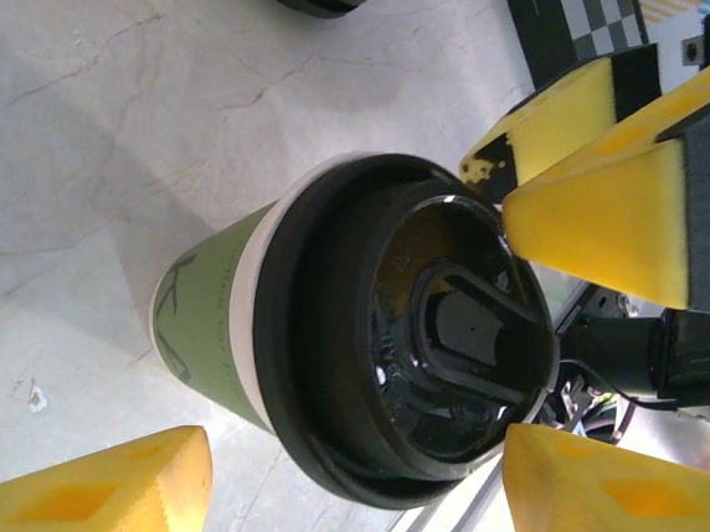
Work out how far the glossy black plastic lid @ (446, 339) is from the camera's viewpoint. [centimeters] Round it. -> Approximately 11 cm.
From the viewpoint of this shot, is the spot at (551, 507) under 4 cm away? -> no
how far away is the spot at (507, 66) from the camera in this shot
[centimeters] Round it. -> Close to 39 cm.
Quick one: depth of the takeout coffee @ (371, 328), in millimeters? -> I'd say 97 mm.
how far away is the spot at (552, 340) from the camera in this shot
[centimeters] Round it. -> Its depth is about 13 cm.
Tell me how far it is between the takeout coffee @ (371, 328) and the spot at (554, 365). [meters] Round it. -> Roughly 0.06 m in a straight line.
